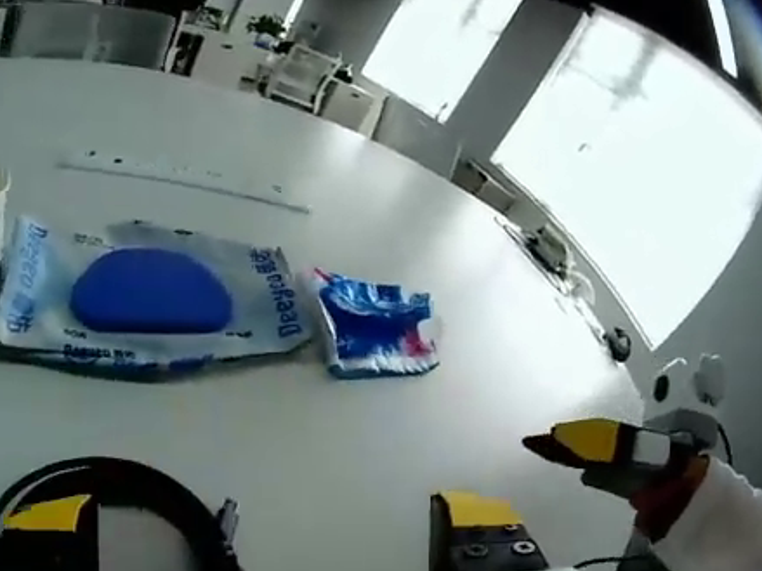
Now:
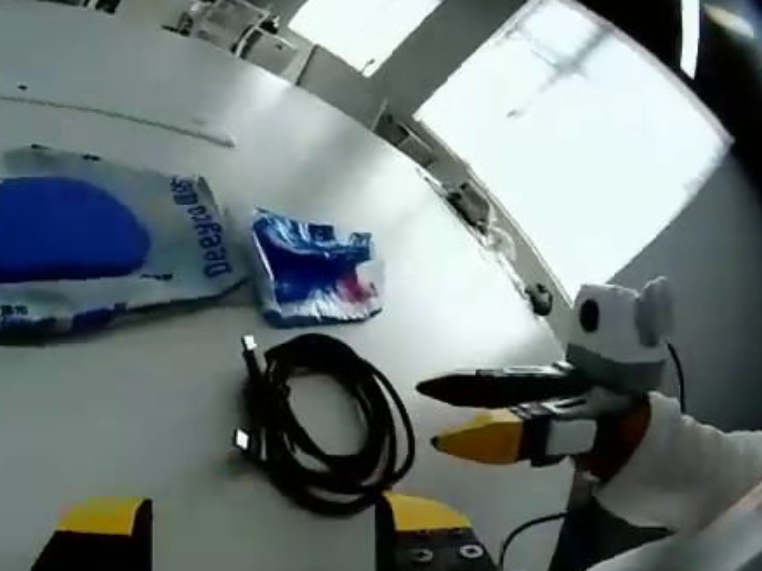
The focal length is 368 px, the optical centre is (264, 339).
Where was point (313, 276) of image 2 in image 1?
[376, 334]
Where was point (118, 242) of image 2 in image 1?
[207, 305]
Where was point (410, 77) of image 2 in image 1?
[483, 119]
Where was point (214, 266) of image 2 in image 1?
[286, 327]
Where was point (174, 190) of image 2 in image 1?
[255, 259]
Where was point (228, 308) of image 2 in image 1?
[298, 361]
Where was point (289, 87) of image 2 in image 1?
[364, 144]
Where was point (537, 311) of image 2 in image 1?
[615, 357]
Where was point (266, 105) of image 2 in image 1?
[341, 167]
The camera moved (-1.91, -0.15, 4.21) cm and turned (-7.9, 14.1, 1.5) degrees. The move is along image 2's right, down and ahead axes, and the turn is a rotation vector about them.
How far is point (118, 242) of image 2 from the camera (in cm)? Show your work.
Match in image 1: (207, 305)
Lens distortion: too large to triangulate
Depth ≈ 18.0 cm
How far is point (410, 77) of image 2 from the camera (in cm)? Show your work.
Match in image 1: (483, 119)
Lens distortion: too large to triangulate
Depth ≈ 214.7 cm
